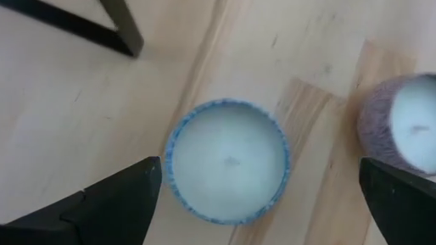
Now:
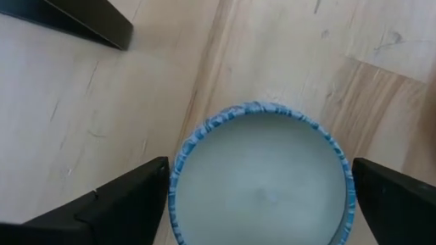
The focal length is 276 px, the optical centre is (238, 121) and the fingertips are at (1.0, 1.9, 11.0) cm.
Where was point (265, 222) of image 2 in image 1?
[231, 181]
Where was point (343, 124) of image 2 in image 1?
[288, 124]
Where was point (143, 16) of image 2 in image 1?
[151, 36]
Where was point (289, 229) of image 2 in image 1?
[247, 186]
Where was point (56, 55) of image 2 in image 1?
[80, 57]
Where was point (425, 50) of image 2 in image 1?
[345, 78]
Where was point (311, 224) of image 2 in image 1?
[261, 181]
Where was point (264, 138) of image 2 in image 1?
[233, 123]
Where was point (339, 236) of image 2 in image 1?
[279, 188]
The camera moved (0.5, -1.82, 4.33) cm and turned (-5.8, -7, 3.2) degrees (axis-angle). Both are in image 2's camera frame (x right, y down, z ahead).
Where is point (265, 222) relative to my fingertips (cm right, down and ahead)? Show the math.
Same point in image 1: (231, 181)
Lens distortion: small
With the camera's turn undone = (231, 181) rotated by (5.8, 7, -3.2) degrees = (267, 152)
Parallax in y = 152 - 222 = -70 px
Pixels from centre = 152 - 121 = 31 px
Depth = (focal length * move down - pixels from centre * move ahead) / parallax = (276 * (-1.82) - 31 * 4.33) / (-70) = (-502.32 - 134.23) / (-70) = -636.55 / (-70) = 9.1 cm
Right of the camera = (x - centre x) * depth / focal length = (265 - 238) * 9.1 / 276 = 0.9 cm
Down from the camera = (y - centre y) * depth / focal length = (222 - 121) * 9.1 / 276 = 3.3 cm
From the fingertips = (right, down, depth) - fingertips = (0.9, 3.3, 9.1) - (1.0, 1.9, 11.0) = (-0.1, 1.4, -1.9) cm
Is that point where the fingertips would close? yes
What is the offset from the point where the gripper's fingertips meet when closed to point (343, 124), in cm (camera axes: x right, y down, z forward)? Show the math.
Same point in image 1: (288, 124)
Lens distortion: small
With the camera's turn undone = (288, 124) rotated by (5.8, 7, -3.2) degrees = (323, 92)
Parallax in y = 92 - 124 = -32 px
Pixels from centre = 92 - 121 = -29 px
Depth = (focal length * move down - pixels from centre * move ahead) / parallax = (276 * (-1.82) - (-29) * 4.33) / (-32) = (-502.32 - (-125.57)) / (-32) = -376.75 / (-32) = 11.8 cm
Right of the camera = (x - centre x) * depth / focal length = (343 - 238) * 11.8 / 276 = 4.5 cm
Down from the camera = (y - centre y) * depth / focal length = (124 - 121) * 11.8 / 276 = 0.1 cm
From the fingertips = (right, down, depth) - fingertips = (4.5, 0.1, 11.8) - (1.0, 1.9, 11.0) = (3.5, -1.8, 0.8) cm
Is that point where the fingertips would close? maybe
